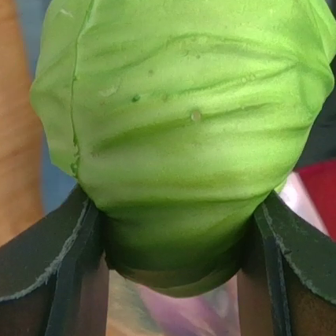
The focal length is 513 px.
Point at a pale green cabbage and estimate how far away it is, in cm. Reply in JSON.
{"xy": [184, 81], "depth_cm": 10.0}
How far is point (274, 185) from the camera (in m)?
0.11
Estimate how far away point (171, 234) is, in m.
0.11
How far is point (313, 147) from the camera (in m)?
0.30
